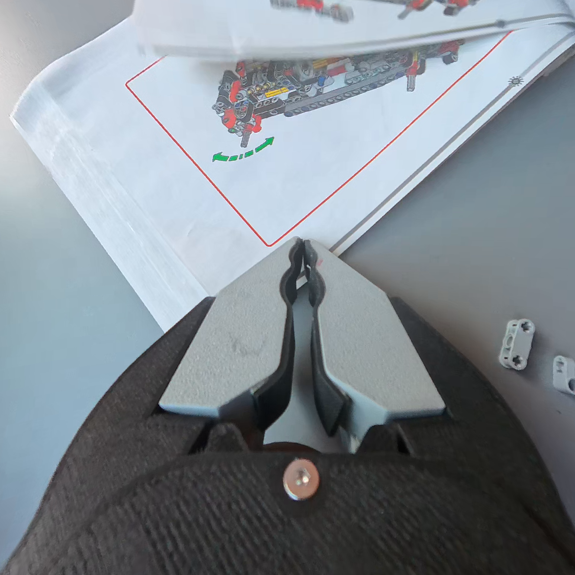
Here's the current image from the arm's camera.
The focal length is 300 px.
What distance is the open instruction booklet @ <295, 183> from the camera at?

roughly 149 millimetres

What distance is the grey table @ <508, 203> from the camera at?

roughly 148 millimetres

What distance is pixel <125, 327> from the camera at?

roughly 156 millimetres

